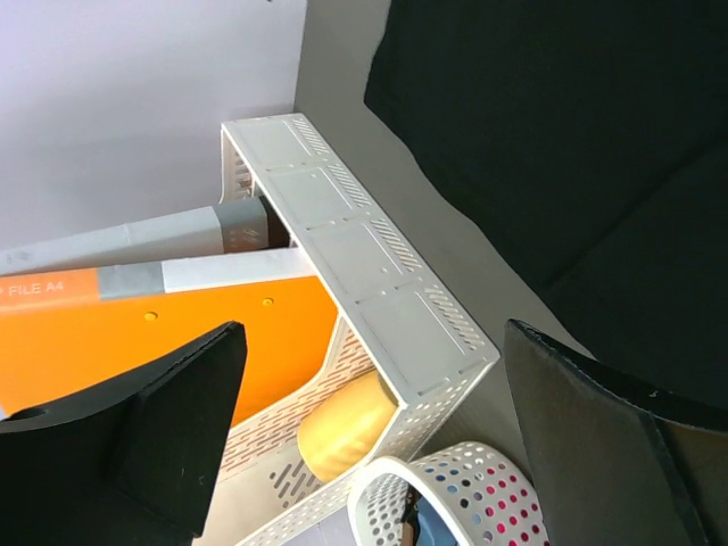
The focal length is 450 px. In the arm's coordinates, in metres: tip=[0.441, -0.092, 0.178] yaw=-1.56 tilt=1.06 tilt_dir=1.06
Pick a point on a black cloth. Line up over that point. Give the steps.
Black cloth: pixel (567, 122)
Going straight down, the gripper lands at: (628, 244)
Error right in the image ≈ -0.044 m
Error up in the image ≈ 0.055 m
Image right, in the arm's axes = (cos(yaw), sin(yaw)) = (cos(-1.56), sin(-1.56)) = (0.011, -1.000)
Image up, in the arm's axes = (-sin(yaw), cos(yaw)) = (1.000, 0.011)
Move = error right · image right + error up · image up = -0.044 · (0.011, -1.000) + 0.055 · (1.000, 0.011) = (0.055, 0.045) m
New position = tip + move = (0.441, -0.092) + (0.055, 0.045) = (0.496, -0.047) m
Length of the move = √(0.055² + 0.045²) = 0.071 m
Lined up to begin with (within 0.02 m)? 0.071 ≥ 0.02, so no
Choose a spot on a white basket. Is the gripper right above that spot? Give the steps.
White basket: pixel (403, 327)
Going straight down, the gripper lands at: (628, 244)
Error right in the image ≈ -0.117 m
Error up in the image ≈ -0.088 m
Image right, in the arm's axes = (cos(yaw), sin(yaw)) = (cos(-1.56), sin(-1.56)) = (0.011, -1.000)
Image up, in the arm's axes = (-sin(yaw), cos(yaw)) = (1.000, 0.011)
Move = error right · image right + error up · image up = -0.117 · (0.011, -1.000) + (-0.088) · (1.000, 0.011) = (-0.089, 0.116) m
New position = tip + move = (0.441, -0.092) + (-0.089, 0.116) = (0.352, 0.024) m
Length of the move = √((-0.089)² + 0.116²) = 0.146 m
Lined up (within 0.02 m)? 0.146 ≥ 0.02, so no
